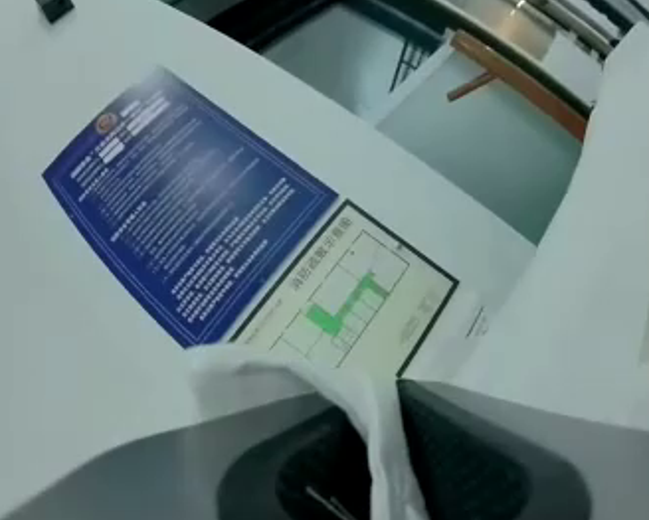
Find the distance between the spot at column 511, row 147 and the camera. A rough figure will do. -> 92 centimetres.
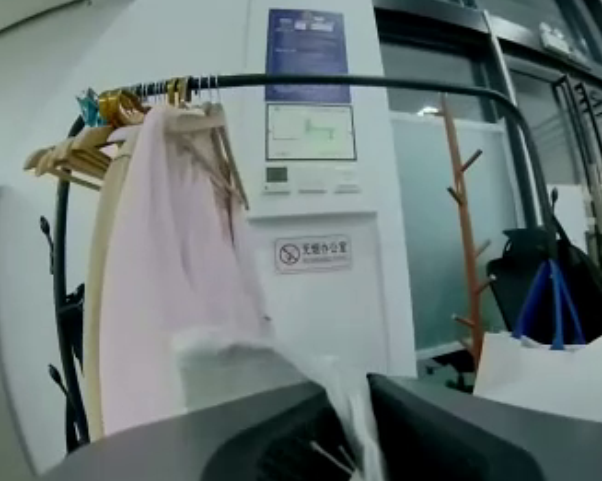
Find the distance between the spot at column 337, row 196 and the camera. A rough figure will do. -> 90 centimetres.
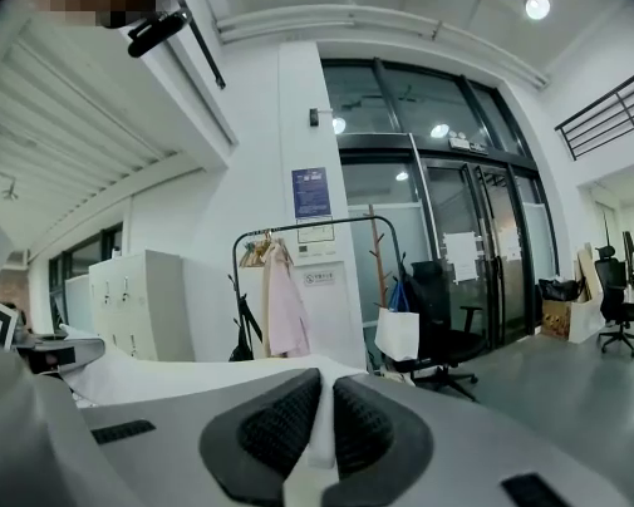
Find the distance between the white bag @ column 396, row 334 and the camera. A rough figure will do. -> 98 centimetres.
